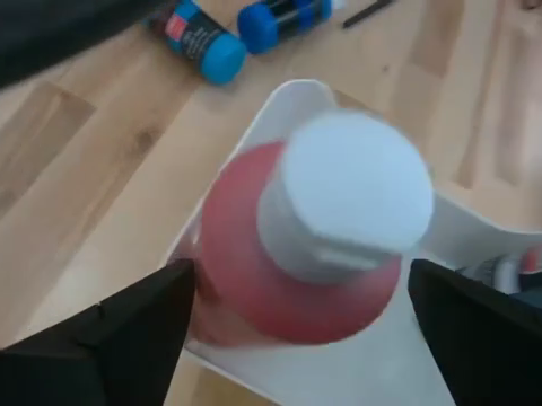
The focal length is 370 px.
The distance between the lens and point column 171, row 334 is 86 millimeters.
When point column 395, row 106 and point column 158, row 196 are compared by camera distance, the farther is point column 395, row 106.
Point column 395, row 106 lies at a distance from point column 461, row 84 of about 85 millimeters.
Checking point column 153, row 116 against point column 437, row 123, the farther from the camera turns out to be point column 437, row 123.
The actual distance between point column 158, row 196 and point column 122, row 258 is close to 42 millimeters.
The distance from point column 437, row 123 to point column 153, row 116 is 228 millimeters.
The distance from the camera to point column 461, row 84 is 334 millimeters.
